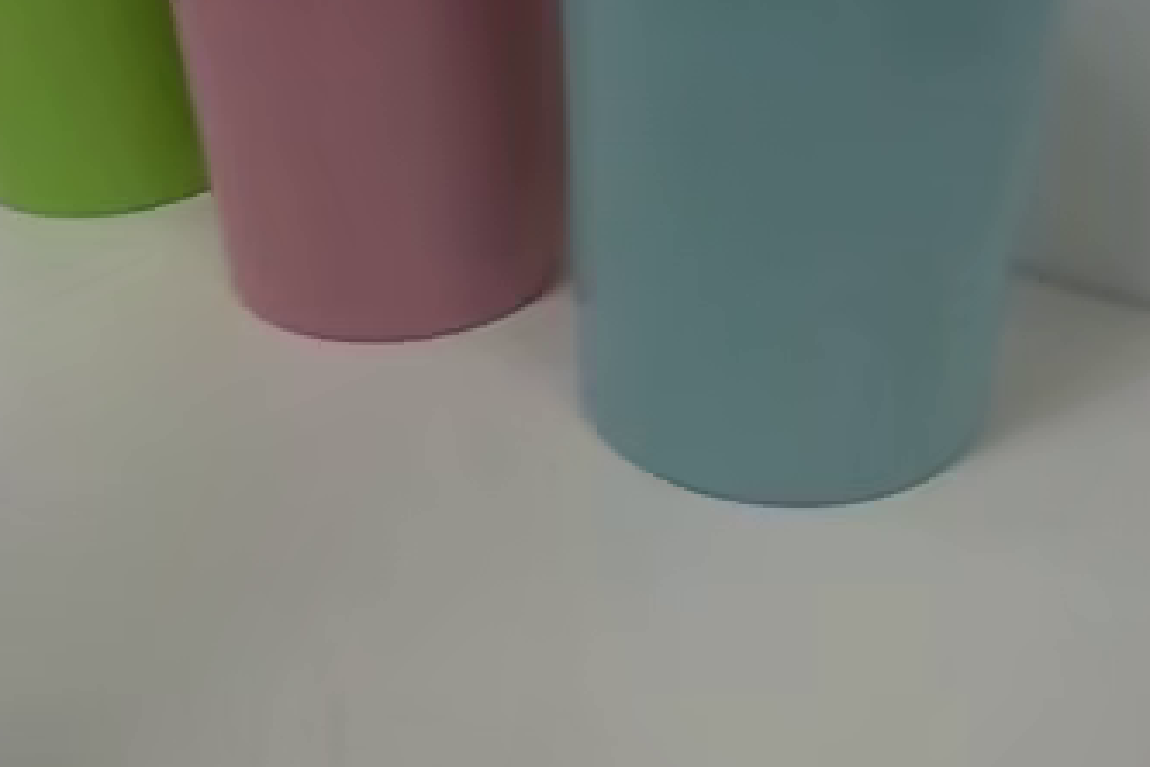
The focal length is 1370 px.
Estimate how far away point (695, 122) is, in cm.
38.6
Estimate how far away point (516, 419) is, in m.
0.503
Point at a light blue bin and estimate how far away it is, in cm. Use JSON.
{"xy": [823, 91], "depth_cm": 37.0}
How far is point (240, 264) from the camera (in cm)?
56.4
